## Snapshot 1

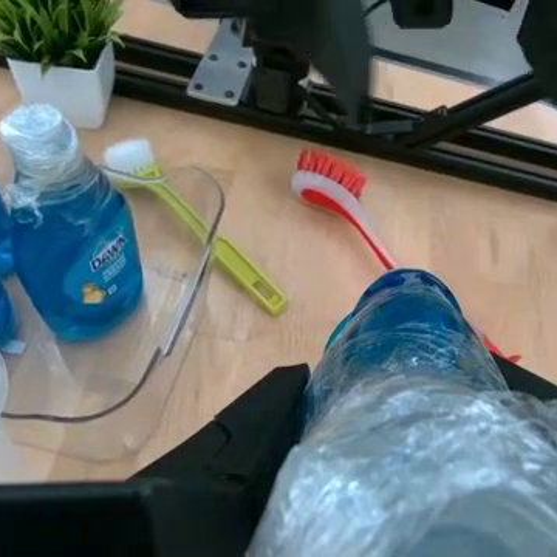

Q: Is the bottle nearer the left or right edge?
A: Left
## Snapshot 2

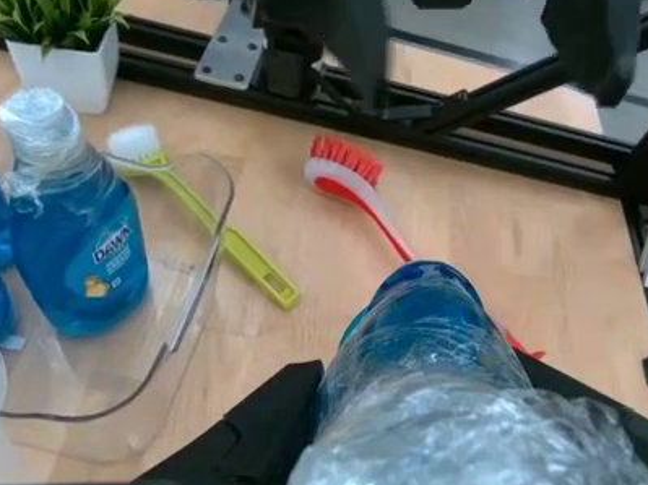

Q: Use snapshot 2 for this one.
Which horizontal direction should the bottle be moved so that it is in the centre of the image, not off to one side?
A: Right
